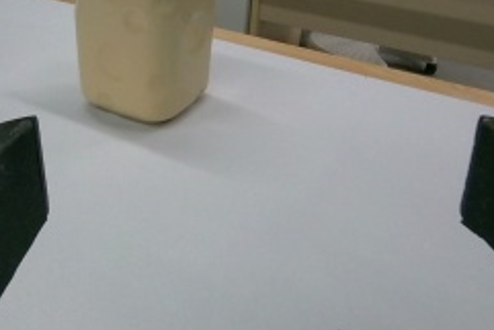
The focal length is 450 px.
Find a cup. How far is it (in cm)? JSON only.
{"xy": [144, 33], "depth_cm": 28.4}
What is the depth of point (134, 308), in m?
0.187
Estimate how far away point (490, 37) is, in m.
1.281
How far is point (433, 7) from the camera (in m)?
1.326
